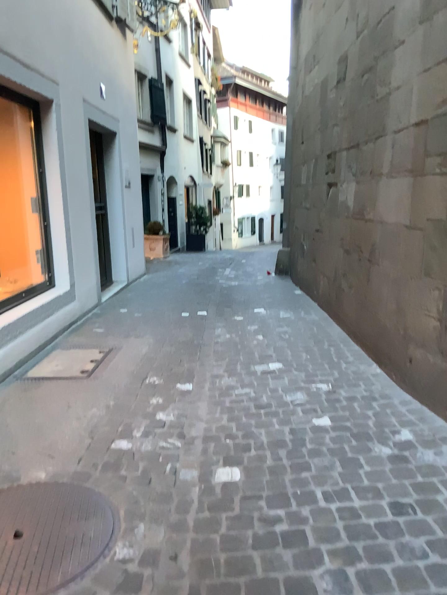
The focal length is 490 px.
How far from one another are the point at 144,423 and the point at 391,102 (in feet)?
8.42

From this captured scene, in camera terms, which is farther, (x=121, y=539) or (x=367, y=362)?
(x=367, y=362)

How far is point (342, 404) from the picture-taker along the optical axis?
2.85 metres

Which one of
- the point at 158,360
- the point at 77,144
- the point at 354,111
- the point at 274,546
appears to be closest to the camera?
the point at 274,546

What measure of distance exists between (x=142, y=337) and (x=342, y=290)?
1.85 metres

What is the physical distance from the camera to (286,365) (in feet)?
11.9

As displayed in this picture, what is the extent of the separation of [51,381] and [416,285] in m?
2.43

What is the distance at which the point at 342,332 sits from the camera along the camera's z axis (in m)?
4.39

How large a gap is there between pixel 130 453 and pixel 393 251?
2.04 meters

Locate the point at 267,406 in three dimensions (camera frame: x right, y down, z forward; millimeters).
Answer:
(265, 680, 2887)

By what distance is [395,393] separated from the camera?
298cm

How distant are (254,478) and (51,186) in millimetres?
3428

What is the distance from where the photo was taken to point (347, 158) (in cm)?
443

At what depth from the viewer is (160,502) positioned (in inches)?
79.6

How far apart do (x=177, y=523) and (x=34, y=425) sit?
3.95 ft

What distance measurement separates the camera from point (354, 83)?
4.27m

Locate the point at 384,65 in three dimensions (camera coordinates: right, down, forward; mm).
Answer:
(1123, -1572, 3422)

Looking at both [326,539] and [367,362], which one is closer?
[326,539]

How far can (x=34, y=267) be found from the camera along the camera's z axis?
4.72 metres

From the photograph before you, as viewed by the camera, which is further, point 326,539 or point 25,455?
point 25,455

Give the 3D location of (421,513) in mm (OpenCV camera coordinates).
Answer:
(752, 843, 1862)

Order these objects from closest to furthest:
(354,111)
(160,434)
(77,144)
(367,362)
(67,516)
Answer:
(67,516) → (160,434) → (367,362) → (354,111) → (77,144)

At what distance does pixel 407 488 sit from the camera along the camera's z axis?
6.63 feet
